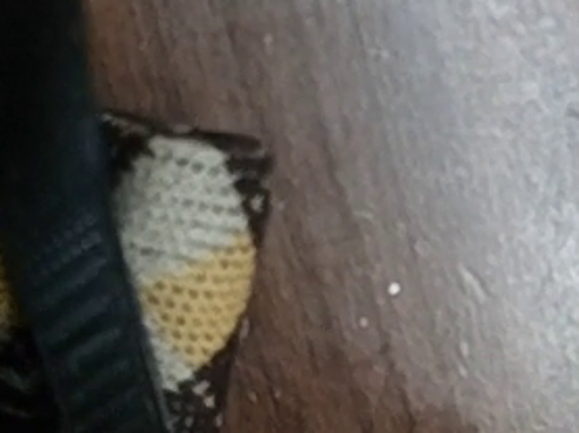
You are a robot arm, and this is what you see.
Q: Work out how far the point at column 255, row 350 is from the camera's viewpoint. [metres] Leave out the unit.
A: 0.101
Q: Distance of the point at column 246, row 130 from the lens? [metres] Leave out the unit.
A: 0.097
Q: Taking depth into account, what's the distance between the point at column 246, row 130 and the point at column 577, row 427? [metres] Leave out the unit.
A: 0.071
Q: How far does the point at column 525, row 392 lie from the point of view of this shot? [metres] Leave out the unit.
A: 0.103
